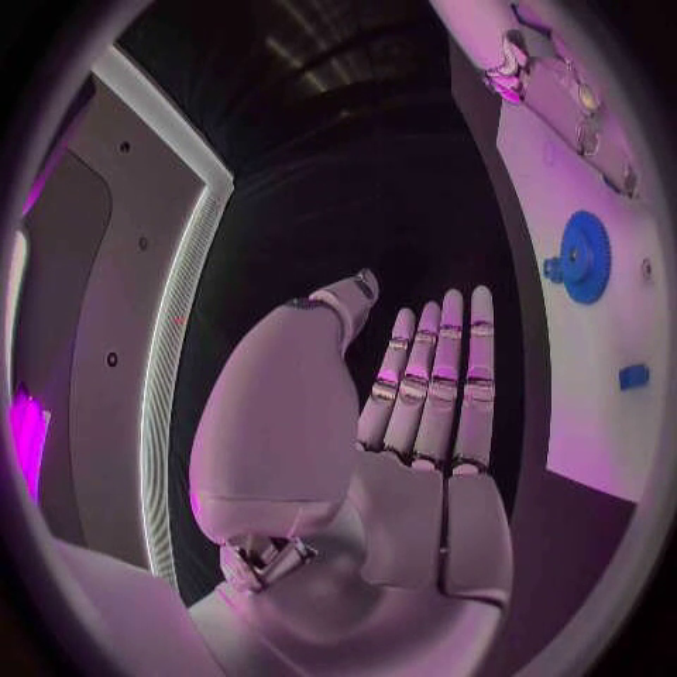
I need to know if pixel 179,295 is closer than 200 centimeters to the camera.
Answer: Yes
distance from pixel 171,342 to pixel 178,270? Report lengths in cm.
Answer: 40.5 centimeters
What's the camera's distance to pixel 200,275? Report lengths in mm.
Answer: 1148 millimeters
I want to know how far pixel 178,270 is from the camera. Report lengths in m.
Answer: 1.026 meters
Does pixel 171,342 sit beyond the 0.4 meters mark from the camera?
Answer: Yes
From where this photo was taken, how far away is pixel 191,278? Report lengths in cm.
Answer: 109.2 centimeters
